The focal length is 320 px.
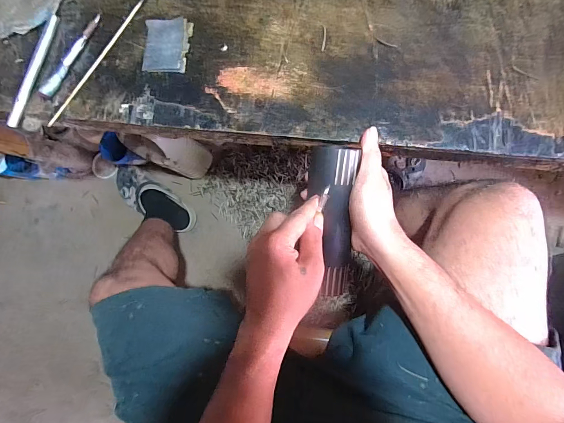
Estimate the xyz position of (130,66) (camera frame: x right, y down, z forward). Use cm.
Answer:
(-19.8, -19.0, 42.3)

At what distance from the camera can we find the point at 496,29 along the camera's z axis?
0.372 metres

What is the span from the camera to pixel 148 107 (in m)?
0.417

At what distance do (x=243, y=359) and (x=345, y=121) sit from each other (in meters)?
0.280

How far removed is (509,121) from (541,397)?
10.72 inches

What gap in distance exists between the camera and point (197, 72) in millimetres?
413

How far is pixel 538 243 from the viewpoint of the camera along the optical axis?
1.177ft

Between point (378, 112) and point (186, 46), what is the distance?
0.842ft

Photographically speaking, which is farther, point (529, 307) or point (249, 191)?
point (249, 191)

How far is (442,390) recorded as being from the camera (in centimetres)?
34.7

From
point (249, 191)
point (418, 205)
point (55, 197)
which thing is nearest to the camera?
point (418, 205)

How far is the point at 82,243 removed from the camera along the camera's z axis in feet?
3.297

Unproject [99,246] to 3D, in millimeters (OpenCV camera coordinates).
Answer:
(-559, 108, 988)

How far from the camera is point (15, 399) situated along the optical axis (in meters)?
0.948

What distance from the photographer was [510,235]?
35.6 cm

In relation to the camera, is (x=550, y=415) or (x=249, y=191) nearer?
(x=550, y=415)

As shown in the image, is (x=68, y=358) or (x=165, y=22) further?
(x=68, y=358)

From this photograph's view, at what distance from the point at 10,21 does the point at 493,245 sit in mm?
676

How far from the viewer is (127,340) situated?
0.448 meters

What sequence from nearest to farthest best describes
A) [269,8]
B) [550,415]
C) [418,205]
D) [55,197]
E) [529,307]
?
[550,415] < [529,307] < [269,8] < [418,205] < [55,197]

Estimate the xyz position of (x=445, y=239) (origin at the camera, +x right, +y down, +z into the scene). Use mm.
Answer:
(202, 35, 400)

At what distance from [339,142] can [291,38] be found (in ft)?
0.482

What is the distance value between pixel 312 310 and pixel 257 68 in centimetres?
60.9
